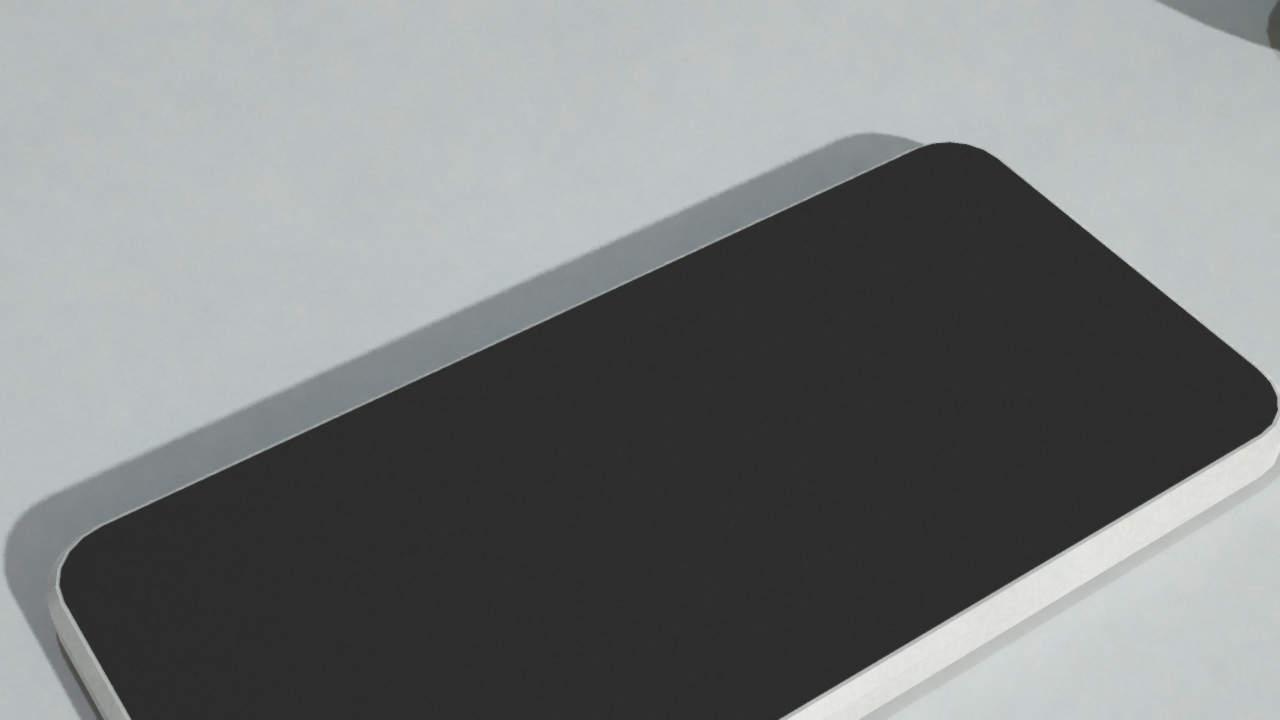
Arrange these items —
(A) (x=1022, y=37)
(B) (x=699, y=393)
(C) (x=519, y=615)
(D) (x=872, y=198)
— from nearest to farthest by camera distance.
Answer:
(C) (x=519, y=615) < (B) (x=699, y=393) < (D) (x=872, y=198) < (A) (x=1022, y=37)

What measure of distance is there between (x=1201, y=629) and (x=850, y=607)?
0.148ft

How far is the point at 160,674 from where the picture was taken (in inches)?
8.61

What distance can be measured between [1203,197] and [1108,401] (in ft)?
0.18

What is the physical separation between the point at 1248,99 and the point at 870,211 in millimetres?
75

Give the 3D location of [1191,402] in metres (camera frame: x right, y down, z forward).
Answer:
(0.072, 0.006, 0.249)

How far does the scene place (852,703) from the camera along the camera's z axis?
8.61 inches

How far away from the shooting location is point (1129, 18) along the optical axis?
321 mm

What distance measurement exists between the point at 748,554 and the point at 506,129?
9.8 centimetres

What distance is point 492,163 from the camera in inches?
11.60

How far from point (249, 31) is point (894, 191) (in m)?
0.12

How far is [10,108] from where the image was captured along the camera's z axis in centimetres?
30.4

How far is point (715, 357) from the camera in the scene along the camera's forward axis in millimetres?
254

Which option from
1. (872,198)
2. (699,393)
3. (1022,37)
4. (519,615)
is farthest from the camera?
(1022,37)

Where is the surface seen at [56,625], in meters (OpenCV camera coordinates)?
(-0.070, 0.032, 0.226)

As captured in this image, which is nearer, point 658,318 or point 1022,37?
point 658,318

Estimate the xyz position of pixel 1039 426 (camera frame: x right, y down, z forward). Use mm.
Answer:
(52, 9, 246)

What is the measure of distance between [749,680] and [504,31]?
0.14 metres

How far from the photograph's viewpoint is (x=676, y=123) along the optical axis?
30.1 centimetres

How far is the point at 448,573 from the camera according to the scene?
22.9 cm

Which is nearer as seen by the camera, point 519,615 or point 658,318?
point 519,615

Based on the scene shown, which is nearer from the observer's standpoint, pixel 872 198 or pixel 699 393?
pixel 699 393

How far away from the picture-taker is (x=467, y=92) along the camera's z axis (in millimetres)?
307
